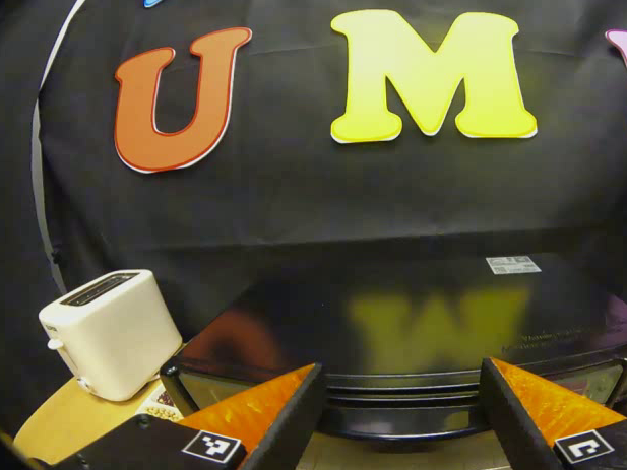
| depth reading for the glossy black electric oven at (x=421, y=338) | 0.17 m |
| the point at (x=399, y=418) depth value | 0.12 m |
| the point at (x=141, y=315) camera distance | 0.41 m |
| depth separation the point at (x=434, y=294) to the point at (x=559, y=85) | 0.16 m |
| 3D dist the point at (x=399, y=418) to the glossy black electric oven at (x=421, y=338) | 0.06 m |
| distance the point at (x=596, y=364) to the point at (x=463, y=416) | 0.07 m |
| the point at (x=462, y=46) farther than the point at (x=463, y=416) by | 0.30 m |
